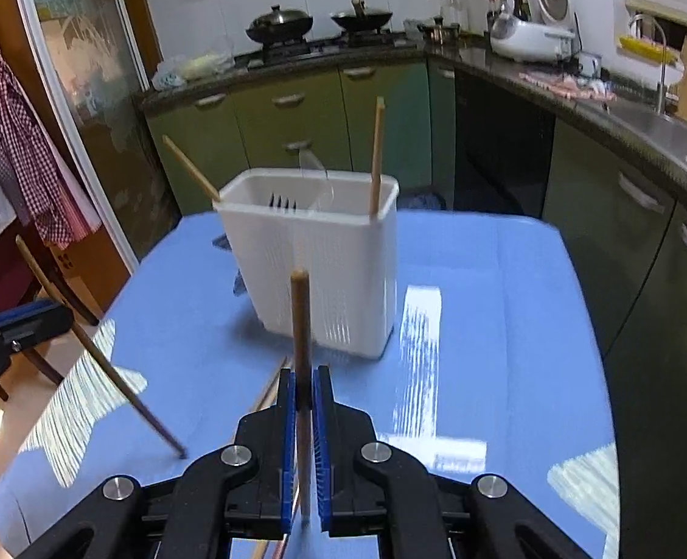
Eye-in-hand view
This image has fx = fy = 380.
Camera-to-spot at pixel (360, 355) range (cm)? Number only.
35.3
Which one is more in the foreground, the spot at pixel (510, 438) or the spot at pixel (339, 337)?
spot at pixel (510, 438)
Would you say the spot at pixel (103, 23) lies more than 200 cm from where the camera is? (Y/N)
N
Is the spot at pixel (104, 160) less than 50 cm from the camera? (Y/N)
N
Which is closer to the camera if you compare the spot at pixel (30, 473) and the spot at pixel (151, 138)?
spot at pixel (30, 473)
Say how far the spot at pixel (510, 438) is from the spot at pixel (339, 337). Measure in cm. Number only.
17.9
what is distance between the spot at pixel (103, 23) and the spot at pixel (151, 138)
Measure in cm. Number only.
62.1
